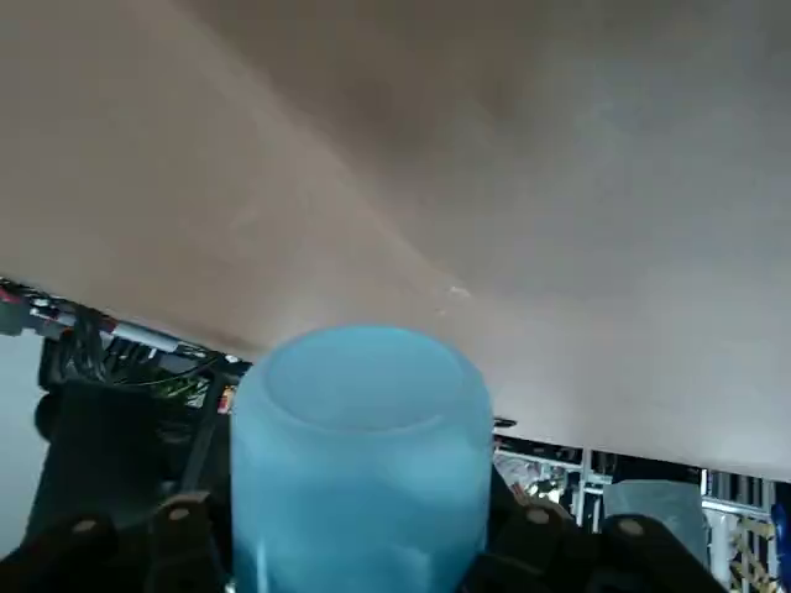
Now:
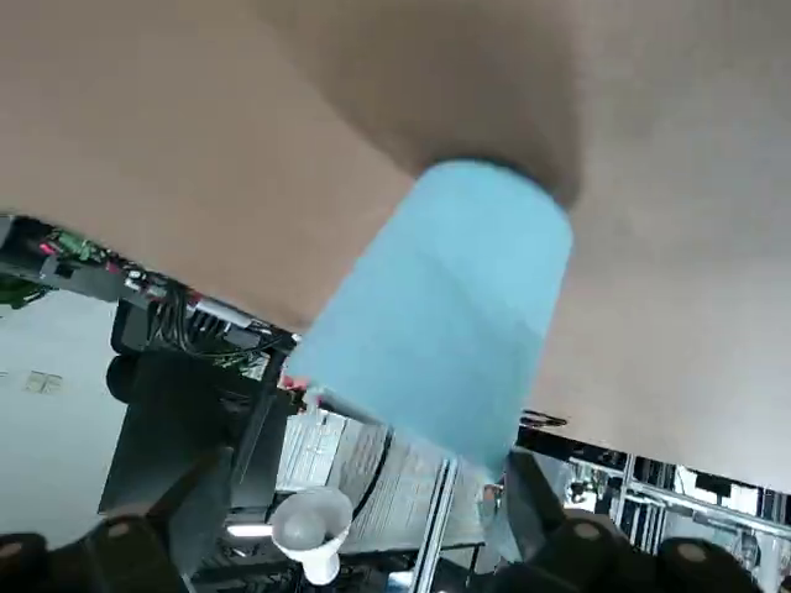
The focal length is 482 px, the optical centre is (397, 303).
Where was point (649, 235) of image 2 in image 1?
[539, 211]
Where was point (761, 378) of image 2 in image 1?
[684, 362]
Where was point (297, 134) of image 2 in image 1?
[130, 115]
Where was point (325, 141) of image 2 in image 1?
[164, 122]
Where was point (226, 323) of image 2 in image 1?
[151, 348]
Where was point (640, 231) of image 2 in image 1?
[530, 208]
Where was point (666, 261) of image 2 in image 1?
[564, 241]
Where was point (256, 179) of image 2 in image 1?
[112, 178]
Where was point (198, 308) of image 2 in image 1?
[116, 335]
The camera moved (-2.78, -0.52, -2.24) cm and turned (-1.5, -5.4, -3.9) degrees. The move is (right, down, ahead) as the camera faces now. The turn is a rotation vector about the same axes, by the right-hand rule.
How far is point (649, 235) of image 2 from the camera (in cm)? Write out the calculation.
In image 1: (539, 211)
Lens distortion: small
With the camera's turn undone = (539, 211) rotated by (1.5, 5.4, 3.9) degrees = (598, 206)
Disparity in x = 598 − 649 = -51 px
Pixels from centre = 598 − 397 = 201 px
Depth = (focal length × move right − pixels from centre × move ahead) / disparity = (482 × (-2.78) − 201 × (-2.24)) / (-51) = (-1339.96 − (-450.24)) / (-51) = -889.72 / (-51) = 17.4 cm
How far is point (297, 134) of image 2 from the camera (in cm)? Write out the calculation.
In image 1: (130, 115)
Lens distortion: small
With the camera's turn undone = (130, 115) rotated by (1.5, 5.4, 3.9) degrees = (197, 93)
Disparity in x = 197 − 297 = -100 px
Pixels from centre = 197 − 397 = -200 px
Depth = (focal length × move right − pixels from centre × move ahead) / disparity = (482 × (-2.78) − (-200) × (-2.24)) / (-100) = (-1339.96 − 448) / (-100) = -1787.96 / (-100) = 17.9 cm
